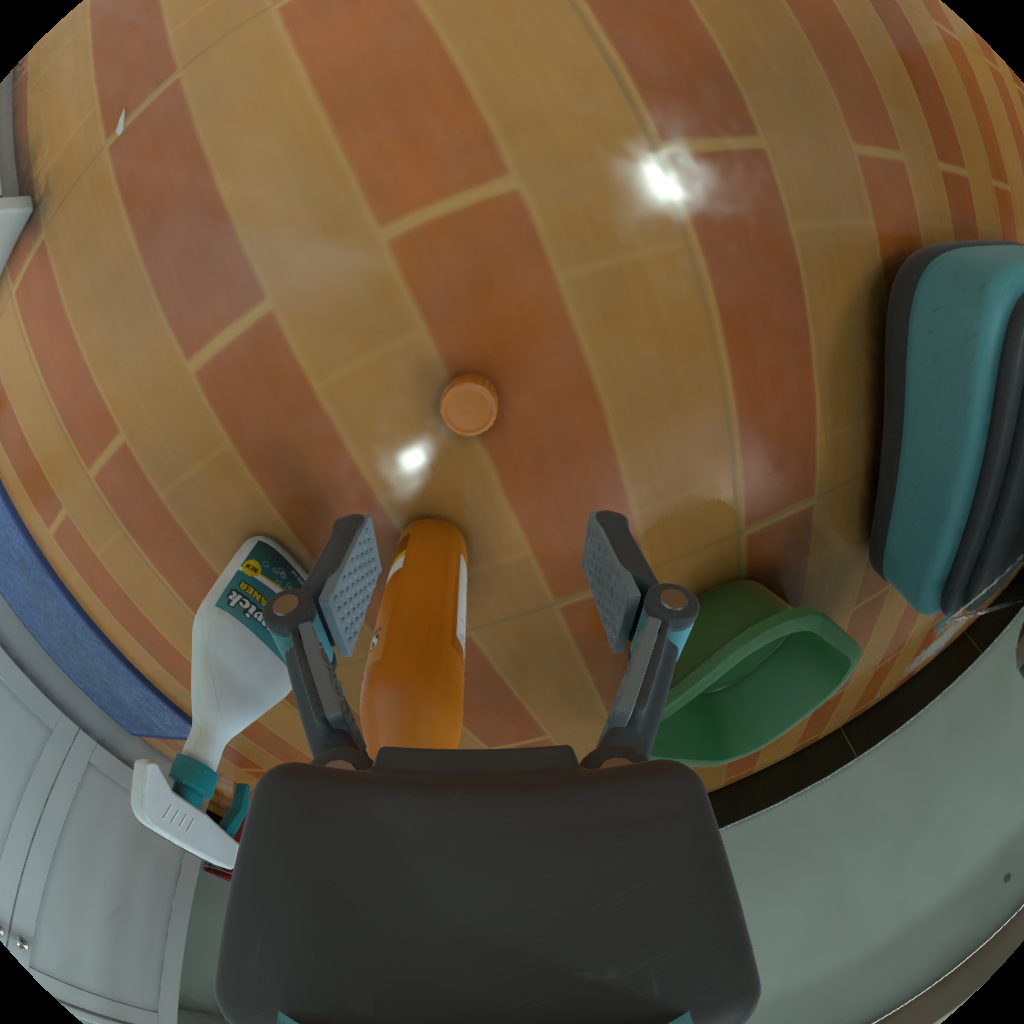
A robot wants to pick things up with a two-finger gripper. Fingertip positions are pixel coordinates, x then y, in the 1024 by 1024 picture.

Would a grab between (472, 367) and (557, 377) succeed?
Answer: No

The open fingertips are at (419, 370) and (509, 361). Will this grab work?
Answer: No

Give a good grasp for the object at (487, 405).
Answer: [[426, 396], [509, 407]]

